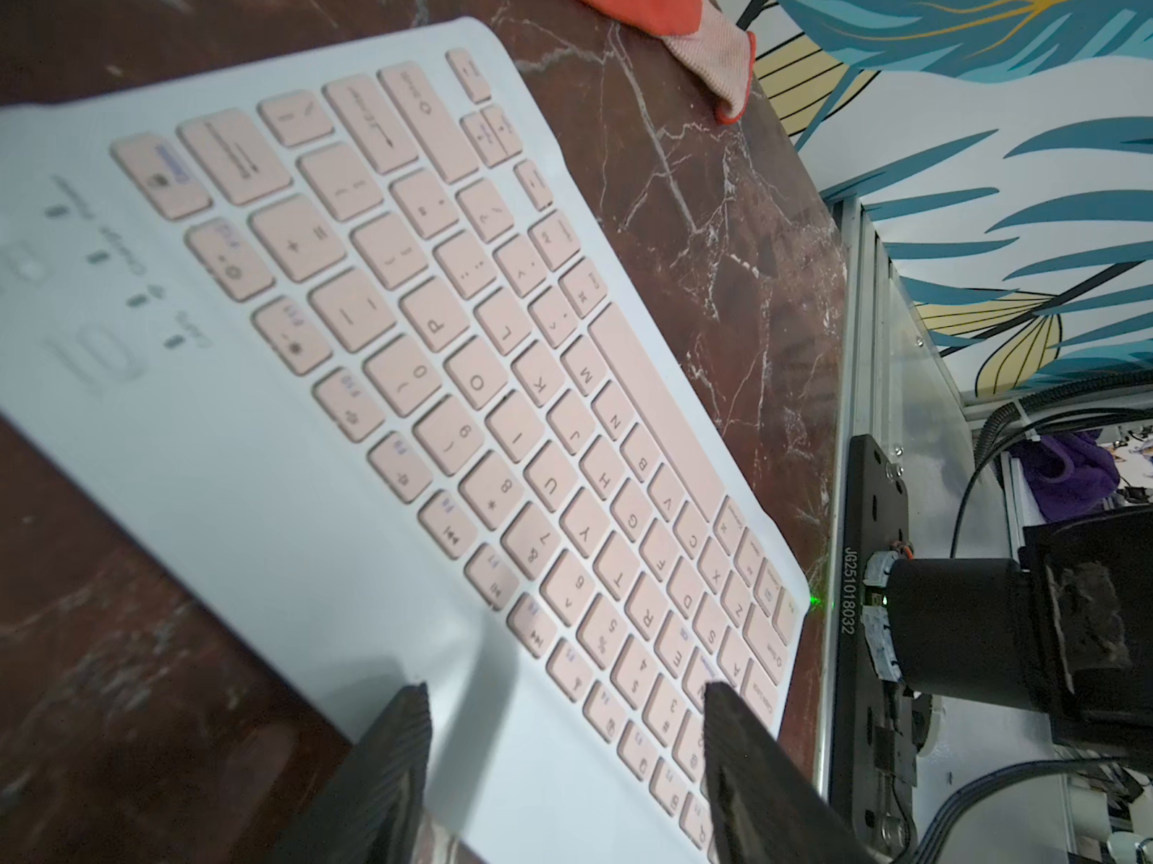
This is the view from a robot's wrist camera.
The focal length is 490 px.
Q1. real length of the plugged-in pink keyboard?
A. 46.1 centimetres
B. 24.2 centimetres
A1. B

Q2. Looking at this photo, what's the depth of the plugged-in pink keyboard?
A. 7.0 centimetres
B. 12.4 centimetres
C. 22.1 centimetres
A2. B

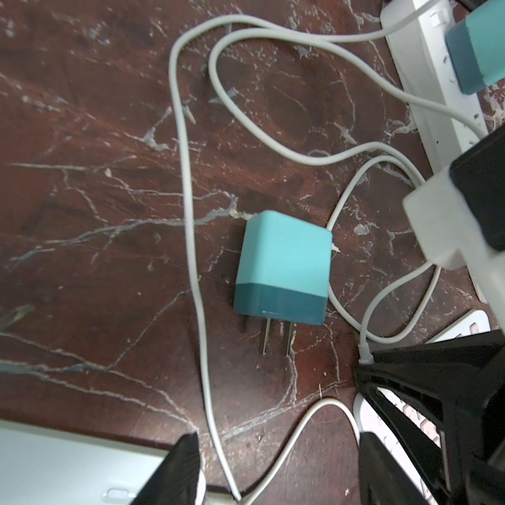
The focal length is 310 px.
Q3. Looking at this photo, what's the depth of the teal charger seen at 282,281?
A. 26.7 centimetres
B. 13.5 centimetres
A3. B

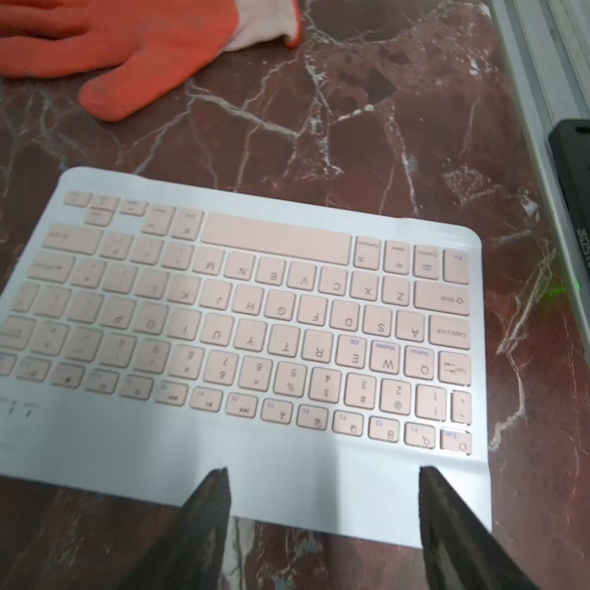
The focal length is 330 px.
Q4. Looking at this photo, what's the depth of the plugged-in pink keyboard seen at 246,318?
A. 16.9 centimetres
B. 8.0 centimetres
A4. A

